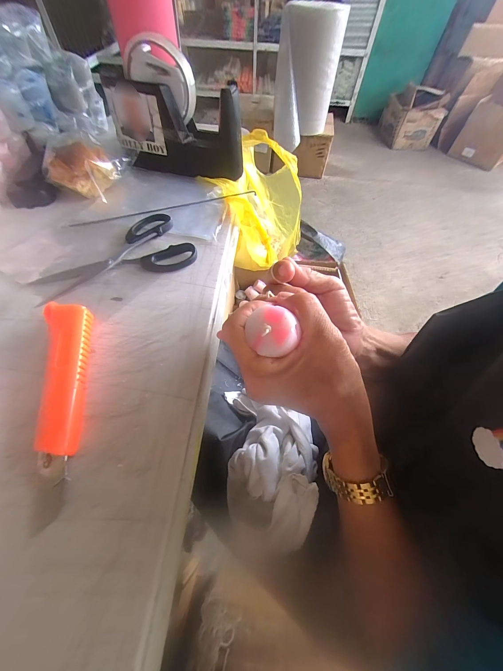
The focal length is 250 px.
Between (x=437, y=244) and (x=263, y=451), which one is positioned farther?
(x=437, y=244)

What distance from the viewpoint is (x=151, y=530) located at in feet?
0.527

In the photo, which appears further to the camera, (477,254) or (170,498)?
(477,254)

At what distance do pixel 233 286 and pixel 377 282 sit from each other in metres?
0.847

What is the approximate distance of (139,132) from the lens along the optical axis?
35.0 cm

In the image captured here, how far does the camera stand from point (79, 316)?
0.216 m

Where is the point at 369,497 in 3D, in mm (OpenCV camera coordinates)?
(79, 108, 165)

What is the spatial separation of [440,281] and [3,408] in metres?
1.684

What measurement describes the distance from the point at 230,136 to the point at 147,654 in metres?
0.517

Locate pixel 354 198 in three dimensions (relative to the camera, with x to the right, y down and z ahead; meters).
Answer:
(0.701, -0.930, 1.676)

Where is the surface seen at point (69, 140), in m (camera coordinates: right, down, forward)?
(-0.253, -0.272, 0.343)

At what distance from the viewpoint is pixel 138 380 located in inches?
8.32

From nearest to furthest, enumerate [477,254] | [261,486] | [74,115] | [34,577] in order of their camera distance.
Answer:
1. [34,577]
2. [261,486]
3. [74,115]
4. [477,254]

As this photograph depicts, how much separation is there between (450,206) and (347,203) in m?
0.726

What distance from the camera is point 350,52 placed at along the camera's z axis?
1.905 metres

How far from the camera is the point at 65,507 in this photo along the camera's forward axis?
162mm

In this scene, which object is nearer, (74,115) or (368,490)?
(368,490)

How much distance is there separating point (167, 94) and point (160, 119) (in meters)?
0.028

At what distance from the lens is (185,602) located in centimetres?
52.4

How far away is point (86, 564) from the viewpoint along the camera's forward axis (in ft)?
0.491

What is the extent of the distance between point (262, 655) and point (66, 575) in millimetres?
476

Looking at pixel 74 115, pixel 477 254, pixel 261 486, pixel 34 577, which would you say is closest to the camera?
pixel 34 577

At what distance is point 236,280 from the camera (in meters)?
0.828
